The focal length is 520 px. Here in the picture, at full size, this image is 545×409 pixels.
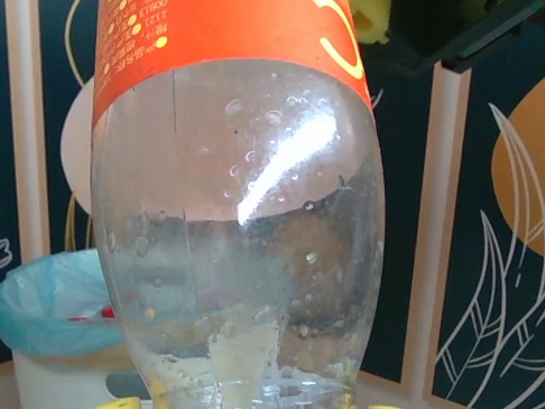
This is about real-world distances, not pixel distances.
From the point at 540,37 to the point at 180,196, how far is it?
1.947 ft

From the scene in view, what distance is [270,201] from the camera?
0.263ft

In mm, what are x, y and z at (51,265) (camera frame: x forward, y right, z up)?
(505, -224, -61)

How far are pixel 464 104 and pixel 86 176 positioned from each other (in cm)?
51.4

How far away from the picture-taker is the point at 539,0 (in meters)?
0.189

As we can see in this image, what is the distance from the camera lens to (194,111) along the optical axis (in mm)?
83

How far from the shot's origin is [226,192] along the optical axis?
3.13 inches

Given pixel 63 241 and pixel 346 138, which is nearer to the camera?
pixel 346 138

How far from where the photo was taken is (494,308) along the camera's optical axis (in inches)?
23.99

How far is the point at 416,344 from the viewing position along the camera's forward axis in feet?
2.190

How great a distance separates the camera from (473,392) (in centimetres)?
62.9

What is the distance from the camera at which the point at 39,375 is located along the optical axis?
36.3 cm

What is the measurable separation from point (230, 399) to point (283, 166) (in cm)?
3.7

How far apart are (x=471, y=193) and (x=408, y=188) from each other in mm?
76

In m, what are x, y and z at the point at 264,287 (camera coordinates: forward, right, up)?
(0.078, -0.001, -0.013)

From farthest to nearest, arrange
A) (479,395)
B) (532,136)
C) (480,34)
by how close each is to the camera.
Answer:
1. (479,395)
2. (532,136)
3. (480,34)

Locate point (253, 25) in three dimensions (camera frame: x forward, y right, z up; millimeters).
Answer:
(88, -3, 30)

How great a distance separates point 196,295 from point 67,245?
2.340 ft

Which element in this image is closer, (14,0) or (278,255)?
(278,255)

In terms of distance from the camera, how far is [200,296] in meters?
0.078

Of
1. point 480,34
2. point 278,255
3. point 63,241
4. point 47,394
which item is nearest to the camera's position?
point 278,255

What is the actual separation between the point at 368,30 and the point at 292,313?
174mm

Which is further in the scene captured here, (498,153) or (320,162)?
(498,153)
